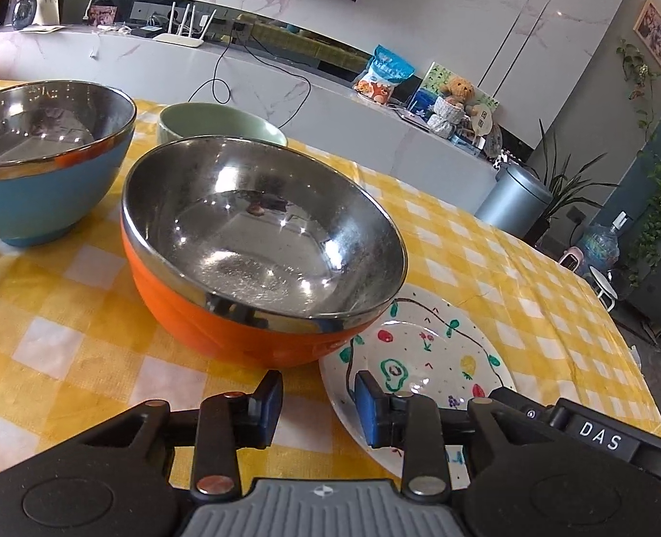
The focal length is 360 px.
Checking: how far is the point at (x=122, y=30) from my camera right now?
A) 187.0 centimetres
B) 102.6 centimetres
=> B
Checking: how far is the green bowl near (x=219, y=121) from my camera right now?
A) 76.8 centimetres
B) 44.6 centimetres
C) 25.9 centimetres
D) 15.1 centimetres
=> C
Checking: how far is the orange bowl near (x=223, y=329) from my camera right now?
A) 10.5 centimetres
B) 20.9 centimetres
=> A
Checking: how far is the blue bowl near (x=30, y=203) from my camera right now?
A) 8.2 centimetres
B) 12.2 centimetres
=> B
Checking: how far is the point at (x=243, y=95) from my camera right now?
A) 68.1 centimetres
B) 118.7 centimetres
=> B
